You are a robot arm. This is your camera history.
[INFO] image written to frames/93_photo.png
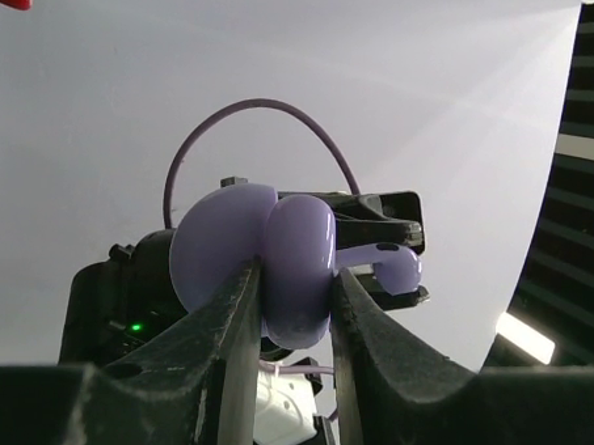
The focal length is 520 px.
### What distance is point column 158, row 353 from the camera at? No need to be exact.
8 cm.

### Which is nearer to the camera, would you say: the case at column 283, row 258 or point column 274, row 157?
The case at column 283, row 258.

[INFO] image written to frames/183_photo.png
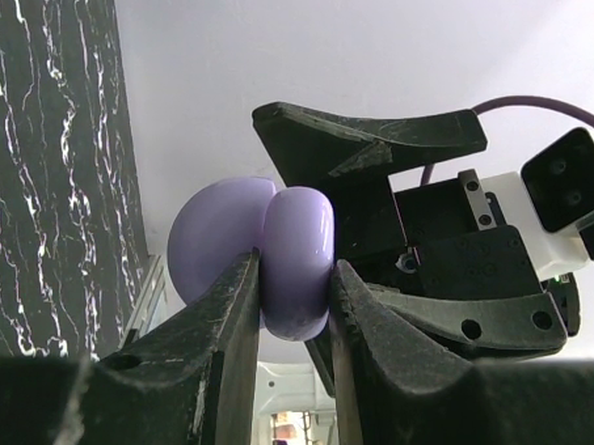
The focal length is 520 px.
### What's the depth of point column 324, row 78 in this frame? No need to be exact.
74 cm.

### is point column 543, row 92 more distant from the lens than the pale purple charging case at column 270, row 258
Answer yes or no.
Yes.

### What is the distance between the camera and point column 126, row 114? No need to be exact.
69 cm.

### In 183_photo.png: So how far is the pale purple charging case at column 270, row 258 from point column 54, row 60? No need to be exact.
41 cm.

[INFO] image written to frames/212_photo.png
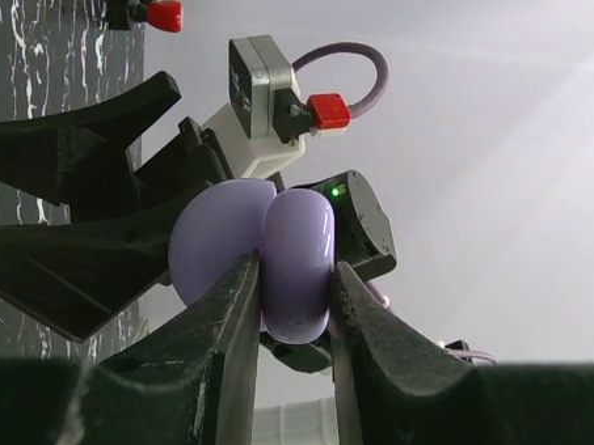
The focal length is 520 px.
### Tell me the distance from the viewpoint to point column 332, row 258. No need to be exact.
14 cm.

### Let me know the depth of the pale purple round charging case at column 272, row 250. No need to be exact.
14 cm.

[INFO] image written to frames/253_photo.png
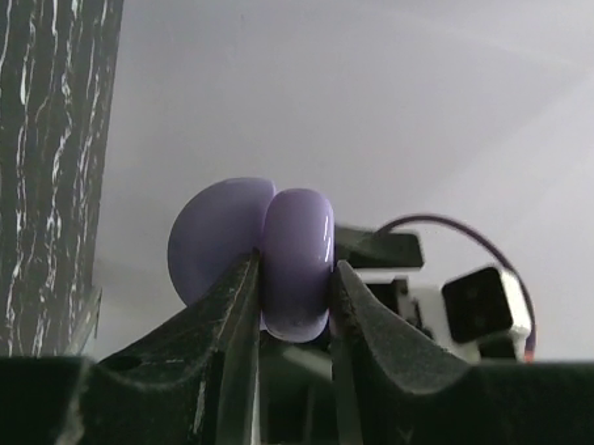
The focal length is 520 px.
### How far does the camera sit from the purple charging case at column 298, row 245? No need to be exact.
14 cm.

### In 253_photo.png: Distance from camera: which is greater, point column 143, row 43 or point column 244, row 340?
Point column 143, row 43.

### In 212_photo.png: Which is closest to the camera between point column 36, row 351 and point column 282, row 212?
Point column 282, row 212.

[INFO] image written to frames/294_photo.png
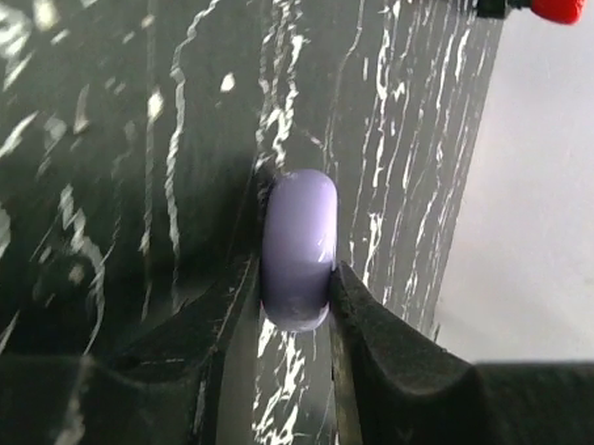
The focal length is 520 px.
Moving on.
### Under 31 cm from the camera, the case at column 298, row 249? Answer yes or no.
Yes.

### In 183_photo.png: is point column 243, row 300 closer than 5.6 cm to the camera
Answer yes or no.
No.

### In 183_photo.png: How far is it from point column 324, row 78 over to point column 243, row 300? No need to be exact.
67 cm.

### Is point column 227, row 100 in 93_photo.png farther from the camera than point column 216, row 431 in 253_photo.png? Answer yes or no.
Yes.

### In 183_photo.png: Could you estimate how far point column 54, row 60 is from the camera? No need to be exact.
45 cm.

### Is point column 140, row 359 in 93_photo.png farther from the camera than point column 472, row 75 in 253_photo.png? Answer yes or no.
No.

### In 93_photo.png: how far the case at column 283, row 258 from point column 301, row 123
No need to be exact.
68 cm.

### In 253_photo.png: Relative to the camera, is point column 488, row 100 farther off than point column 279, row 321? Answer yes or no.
Yes.

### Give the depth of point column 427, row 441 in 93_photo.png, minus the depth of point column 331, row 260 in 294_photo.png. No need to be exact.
-11 cm.

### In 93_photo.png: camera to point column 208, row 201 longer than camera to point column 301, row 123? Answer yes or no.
No.

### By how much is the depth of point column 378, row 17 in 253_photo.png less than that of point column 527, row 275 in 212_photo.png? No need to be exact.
18 cm.

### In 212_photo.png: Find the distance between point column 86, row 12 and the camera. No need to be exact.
47 cm.

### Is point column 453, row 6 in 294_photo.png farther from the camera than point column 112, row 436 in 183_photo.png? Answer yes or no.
Yes.

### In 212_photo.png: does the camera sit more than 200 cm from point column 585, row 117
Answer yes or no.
No.

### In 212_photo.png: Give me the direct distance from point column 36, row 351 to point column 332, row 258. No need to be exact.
35 cm.

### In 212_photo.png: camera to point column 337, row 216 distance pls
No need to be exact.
29 cm.

